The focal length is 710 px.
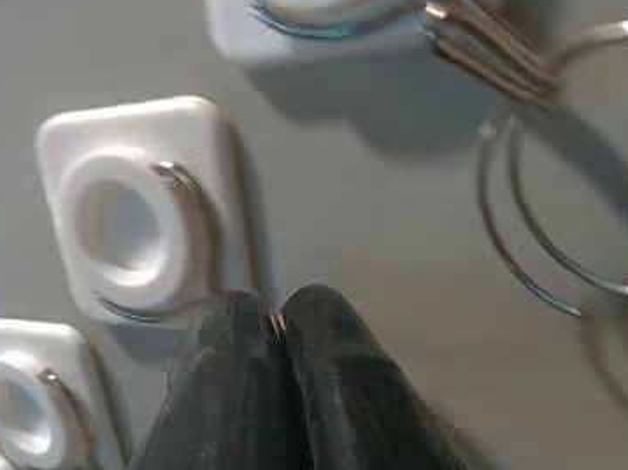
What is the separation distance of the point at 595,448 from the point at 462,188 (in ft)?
0.134

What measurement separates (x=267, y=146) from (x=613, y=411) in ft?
0.200

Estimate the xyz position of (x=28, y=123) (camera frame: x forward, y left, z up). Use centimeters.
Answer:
(13.3, 5.5, 2.1)

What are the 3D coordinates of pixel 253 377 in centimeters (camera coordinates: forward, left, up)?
(7.2, 0.6, -1.5)

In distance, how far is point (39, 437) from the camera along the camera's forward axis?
154mm

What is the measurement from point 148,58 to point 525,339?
0.235 feet

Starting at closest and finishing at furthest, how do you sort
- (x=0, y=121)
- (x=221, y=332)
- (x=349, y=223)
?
(x=221, y=332) < (x=349, y=223) < (x=0, y=121)

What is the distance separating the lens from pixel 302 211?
11.1 cm

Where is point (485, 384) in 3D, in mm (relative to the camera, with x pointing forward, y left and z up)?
(105, -24, -22)

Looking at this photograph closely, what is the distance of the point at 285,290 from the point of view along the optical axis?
0.384ft

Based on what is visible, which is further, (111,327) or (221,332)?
(111,327)

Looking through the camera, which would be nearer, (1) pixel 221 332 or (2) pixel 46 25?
(1) pixel 221 332

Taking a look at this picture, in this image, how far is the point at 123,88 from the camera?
0.390 ft

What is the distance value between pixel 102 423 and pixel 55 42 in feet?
0.255

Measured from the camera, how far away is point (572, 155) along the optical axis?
90 millimetres

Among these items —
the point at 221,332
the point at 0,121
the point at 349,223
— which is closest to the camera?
the point at 221,332

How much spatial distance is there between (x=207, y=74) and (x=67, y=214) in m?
0.038

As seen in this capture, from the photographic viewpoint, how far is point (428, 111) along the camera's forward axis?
0.315 ft

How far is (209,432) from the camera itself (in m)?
0.064

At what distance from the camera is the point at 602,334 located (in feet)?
0.315

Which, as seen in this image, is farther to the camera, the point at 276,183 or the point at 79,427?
the point at 79,427

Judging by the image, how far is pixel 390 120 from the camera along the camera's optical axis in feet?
0.325

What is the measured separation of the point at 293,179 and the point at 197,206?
1.7 centimetres
